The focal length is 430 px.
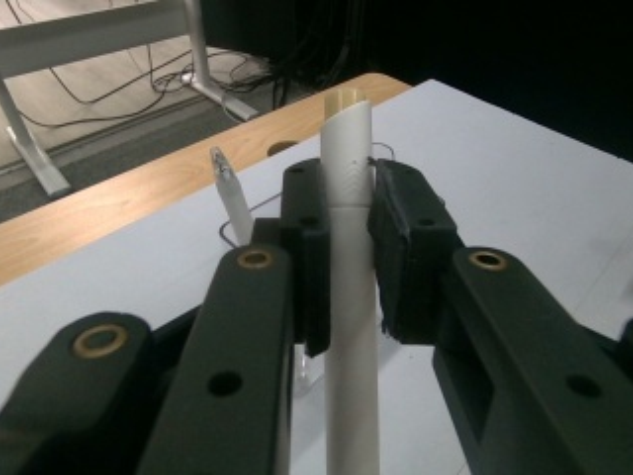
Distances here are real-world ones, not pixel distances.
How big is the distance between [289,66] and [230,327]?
1950 millimetres

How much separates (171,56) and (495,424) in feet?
7.838

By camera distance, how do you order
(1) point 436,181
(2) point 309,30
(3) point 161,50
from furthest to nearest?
(3) point 161,50 > (2) point 309,30 > (1) point 436,181

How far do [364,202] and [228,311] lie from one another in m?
0.050

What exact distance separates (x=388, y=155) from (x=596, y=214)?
0.672ft

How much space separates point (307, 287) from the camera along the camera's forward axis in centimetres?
8.5

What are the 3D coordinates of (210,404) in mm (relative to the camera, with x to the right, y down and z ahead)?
(-13, 20, 52)

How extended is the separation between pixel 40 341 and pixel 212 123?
5.027 feet

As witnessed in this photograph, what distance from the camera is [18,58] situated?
4.423ft

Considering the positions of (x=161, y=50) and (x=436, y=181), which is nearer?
(x=436, y=181)

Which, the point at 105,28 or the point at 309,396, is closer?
the point at 309,396

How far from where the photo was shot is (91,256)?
33.4 cm

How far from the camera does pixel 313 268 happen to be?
85 millimetres

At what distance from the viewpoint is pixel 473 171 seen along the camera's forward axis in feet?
1.447

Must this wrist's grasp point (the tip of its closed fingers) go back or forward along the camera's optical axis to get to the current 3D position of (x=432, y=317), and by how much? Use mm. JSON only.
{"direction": "back", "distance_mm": 20}

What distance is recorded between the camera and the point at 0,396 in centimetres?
25.1

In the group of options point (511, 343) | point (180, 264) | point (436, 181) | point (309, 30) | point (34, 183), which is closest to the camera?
point (511, 343)

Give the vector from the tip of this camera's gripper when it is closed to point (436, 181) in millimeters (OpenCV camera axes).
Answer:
(114, -51, 318)

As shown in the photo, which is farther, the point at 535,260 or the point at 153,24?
the point at 153,24

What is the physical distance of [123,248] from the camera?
1.118 feet

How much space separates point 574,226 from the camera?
0.385 m

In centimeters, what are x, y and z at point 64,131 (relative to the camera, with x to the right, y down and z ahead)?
(-94.2, -39.6, 160.0)

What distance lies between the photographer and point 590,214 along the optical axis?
39.8 cm

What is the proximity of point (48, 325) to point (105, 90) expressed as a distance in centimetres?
186.4

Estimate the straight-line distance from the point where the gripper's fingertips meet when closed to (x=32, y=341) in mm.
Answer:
265

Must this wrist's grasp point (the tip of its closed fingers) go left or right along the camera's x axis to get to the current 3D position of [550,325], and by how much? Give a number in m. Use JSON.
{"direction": "right", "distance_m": 0.029}

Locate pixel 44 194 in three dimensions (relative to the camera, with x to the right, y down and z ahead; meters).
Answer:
(-0.850, -0.133, 1.338)
